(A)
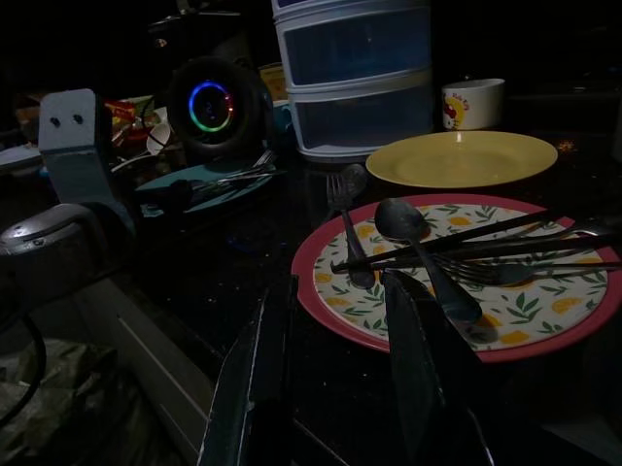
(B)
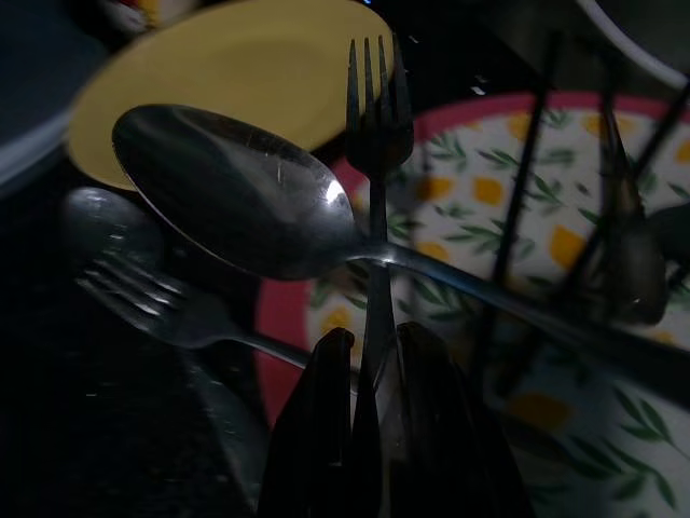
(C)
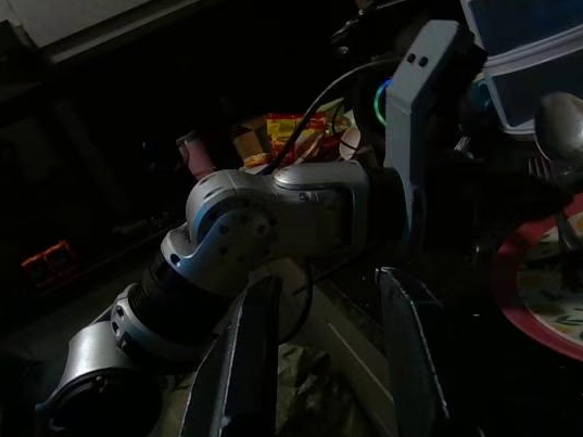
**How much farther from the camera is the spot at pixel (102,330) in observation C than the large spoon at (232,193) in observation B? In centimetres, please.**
17.0cm

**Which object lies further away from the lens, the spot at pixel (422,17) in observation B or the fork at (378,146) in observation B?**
the spot at pixel (422,17) in observation B

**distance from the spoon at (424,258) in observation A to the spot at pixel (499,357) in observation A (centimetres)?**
8.8cm

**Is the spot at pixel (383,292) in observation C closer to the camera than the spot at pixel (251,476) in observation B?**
yep

